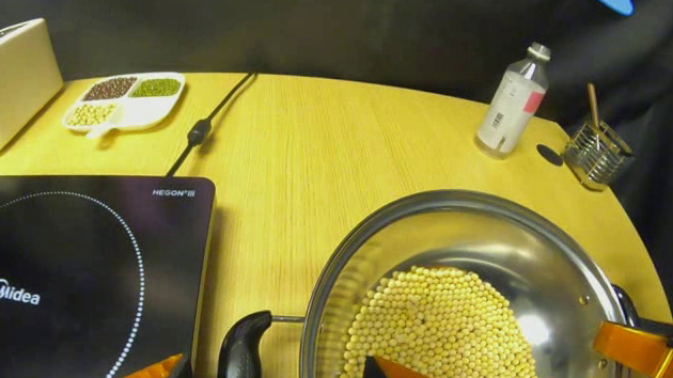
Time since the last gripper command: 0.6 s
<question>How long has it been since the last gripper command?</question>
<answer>0.6 s</answer>
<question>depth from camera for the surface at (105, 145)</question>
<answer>32.7 centimeters</answer>
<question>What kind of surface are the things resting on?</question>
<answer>A light wood-look tabletop</answer>
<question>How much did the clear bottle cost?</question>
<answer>Can't tell from the photo</answer>
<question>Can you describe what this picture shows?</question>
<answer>A metal pan holding round yellow beans sits on a wooden table beside a black cooktop, with a divided white dish of beans, a bottle and a metal basket behind.</answer>
